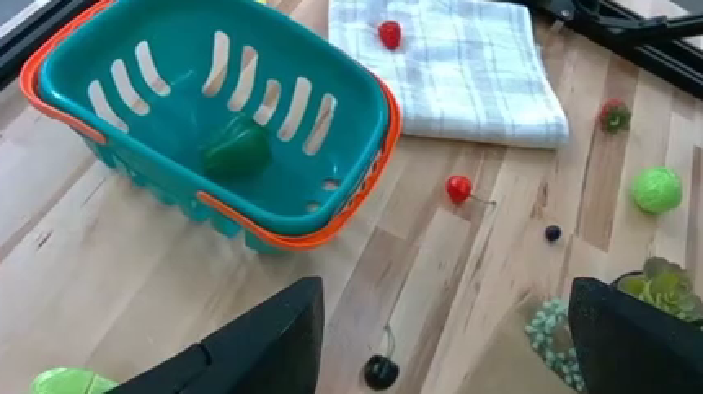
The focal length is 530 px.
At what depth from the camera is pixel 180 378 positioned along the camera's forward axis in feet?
0.216

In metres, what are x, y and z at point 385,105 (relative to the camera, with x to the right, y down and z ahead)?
(0.028, -0.072, 0.414)

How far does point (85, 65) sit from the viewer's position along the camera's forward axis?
1.315 ft

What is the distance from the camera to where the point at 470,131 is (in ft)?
1.714

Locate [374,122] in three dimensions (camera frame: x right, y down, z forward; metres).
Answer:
(0.019, -0.058, 0.415)

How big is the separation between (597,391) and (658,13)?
788 mm

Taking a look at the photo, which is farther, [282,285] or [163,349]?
[282,285]

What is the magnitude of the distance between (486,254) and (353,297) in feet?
0.440

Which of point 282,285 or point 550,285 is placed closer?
point 282,285

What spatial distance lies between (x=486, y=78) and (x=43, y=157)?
16.25 inches

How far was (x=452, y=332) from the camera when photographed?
43.2cm

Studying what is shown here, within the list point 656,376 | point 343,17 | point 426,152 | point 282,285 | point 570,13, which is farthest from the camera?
point 570,13

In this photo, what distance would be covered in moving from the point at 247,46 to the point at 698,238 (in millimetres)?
507

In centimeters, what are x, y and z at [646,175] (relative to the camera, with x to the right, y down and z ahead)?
(32.1, -2.4, 54.2)

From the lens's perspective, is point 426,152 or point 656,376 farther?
point 426,152

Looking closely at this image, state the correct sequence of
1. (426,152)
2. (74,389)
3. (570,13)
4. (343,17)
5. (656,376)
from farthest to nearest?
(570,13) → (343,17) → (426,152) → (74,389) → (656,376)

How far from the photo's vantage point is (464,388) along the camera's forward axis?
41.0cm

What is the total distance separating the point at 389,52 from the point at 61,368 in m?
0.395

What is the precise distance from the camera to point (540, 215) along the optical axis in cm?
51.1

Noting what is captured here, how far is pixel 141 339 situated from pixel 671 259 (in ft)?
1.648

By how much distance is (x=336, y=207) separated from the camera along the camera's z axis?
14.37 inches

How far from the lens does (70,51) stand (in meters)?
0.385

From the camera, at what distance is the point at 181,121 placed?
0.473 metres
